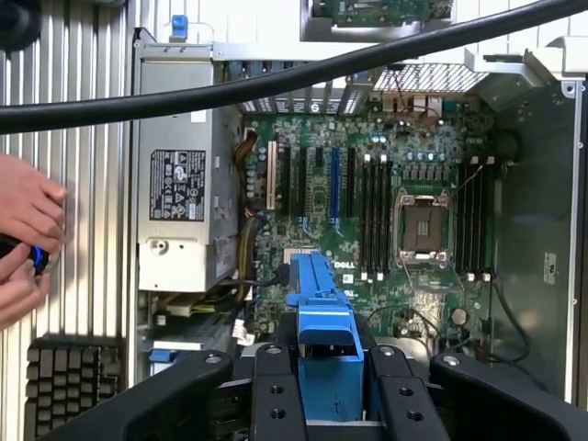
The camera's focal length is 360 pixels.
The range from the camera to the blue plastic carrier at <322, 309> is 12.5 centimetres.
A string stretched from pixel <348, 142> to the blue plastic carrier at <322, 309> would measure 37.6 centimetres.
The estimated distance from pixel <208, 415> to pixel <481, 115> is 49.8 centimetres.
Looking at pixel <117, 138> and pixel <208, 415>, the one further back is pixel <117, 138>.
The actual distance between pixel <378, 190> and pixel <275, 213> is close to 13.7 centimetres.
